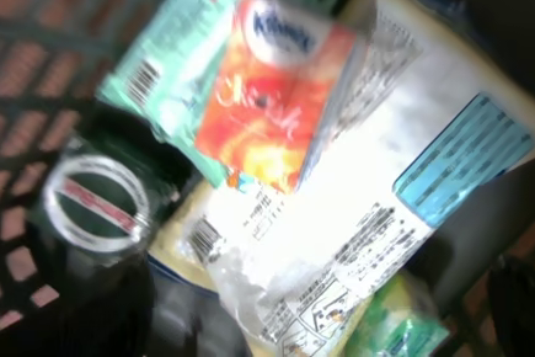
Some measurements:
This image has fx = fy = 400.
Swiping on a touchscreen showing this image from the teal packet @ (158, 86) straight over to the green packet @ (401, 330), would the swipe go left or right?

Right

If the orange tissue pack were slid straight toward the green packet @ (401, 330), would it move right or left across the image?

Right

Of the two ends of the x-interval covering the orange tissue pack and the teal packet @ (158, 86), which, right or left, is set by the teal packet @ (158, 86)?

Left

